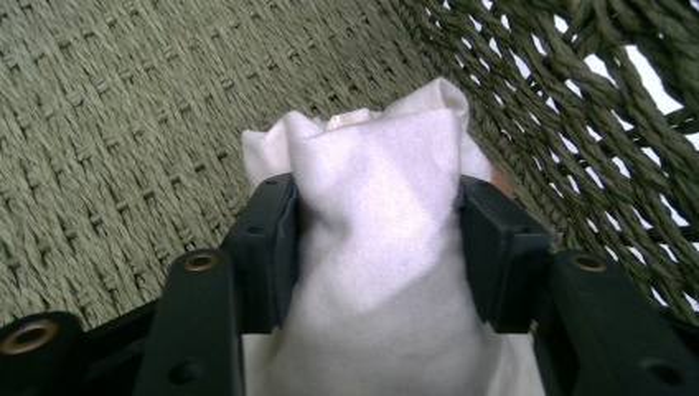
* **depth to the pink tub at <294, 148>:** no pink tub in view
* **point <599, 210> depth:** 11.6cm
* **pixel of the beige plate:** beige plate not visible
* **point <317, 116> or point <551, 309> nearer camera:** point <551, 309>
